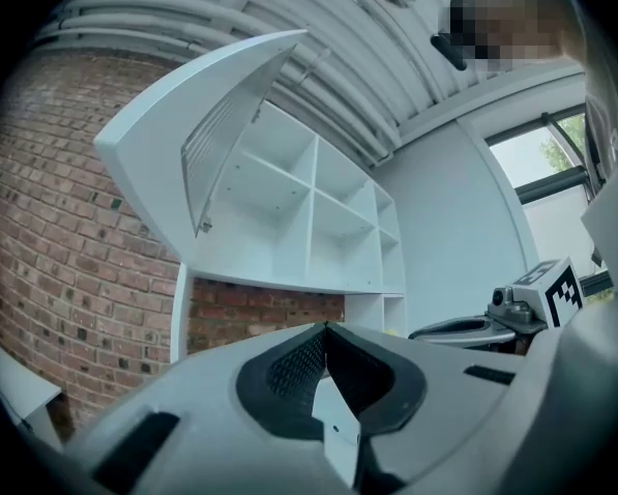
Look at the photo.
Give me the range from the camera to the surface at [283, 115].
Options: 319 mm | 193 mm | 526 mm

526 mm

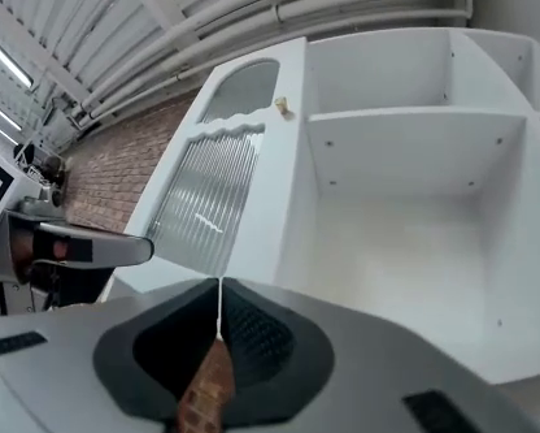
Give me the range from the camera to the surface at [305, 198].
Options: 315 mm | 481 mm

315 mm

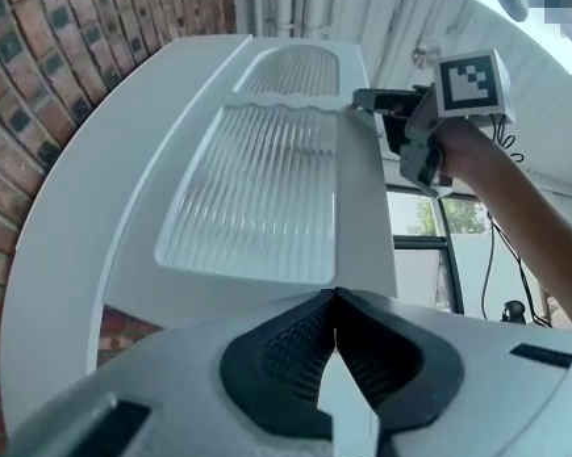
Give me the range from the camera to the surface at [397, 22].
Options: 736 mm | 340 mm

736 mm

